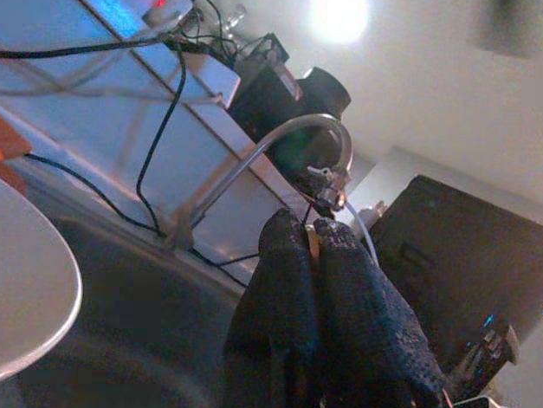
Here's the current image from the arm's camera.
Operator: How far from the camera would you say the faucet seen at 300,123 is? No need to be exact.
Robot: 57 cm.
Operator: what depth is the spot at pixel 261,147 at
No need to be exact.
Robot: 59 cm.
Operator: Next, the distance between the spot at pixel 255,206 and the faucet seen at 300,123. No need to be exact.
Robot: 22 cm.
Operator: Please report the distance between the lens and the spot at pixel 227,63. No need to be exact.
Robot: 54 cm.
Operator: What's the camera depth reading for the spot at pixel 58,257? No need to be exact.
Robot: 20 cm.
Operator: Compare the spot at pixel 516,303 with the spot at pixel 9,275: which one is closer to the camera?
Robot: The spot at pixel 9,275.
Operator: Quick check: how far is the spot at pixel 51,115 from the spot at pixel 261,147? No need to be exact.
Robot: 31 cm.
